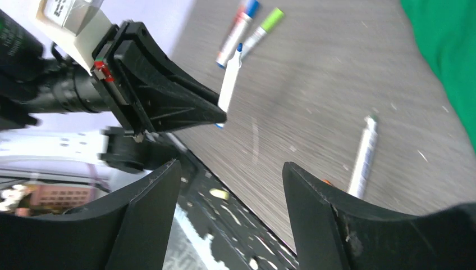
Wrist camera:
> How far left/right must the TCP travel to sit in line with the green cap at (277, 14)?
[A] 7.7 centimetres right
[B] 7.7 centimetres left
[A] 7.7 centimetres right
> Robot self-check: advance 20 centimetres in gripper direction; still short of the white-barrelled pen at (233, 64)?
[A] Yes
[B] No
[B] No
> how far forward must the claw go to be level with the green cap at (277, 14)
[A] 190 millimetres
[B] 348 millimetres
[B] 348 millimetres
